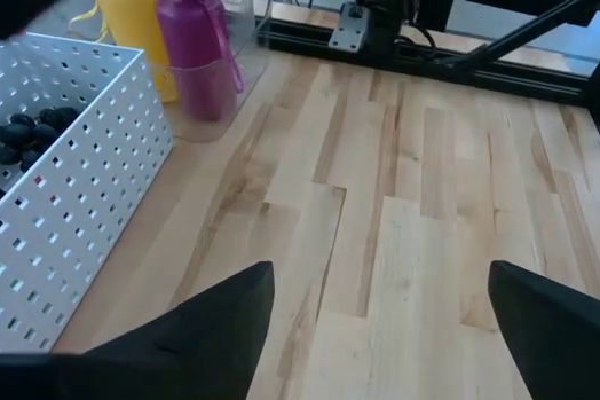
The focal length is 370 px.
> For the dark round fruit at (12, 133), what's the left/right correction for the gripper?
32.9 centimetres to the left
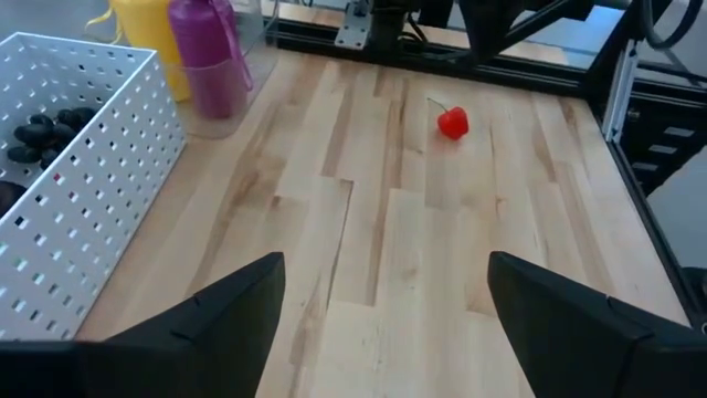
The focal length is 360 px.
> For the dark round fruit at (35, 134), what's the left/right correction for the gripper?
32.5 centimetres to the left
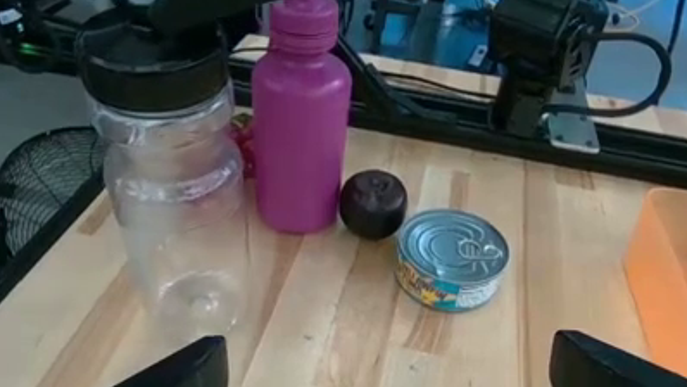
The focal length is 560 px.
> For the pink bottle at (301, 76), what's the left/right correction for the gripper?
4.4 centimetres to the left
